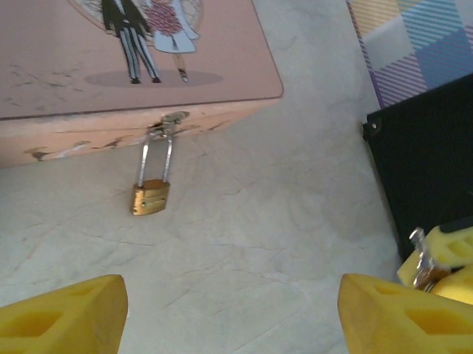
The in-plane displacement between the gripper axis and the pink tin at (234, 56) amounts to 0.4 centimetres right and 4.2 centimetres up.
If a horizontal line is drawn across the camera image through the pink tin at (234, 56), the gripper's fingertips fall below it.
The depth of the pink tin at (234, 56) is 26.0 centimetres.
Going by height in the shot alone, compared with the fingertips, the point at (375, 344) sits lower.
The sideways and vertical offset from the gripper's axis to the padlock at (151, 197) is 6.3 centimetres left and 5.7 centimetres down.
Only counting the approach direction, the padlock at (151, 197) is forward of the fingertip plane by 15.1 centimetres.
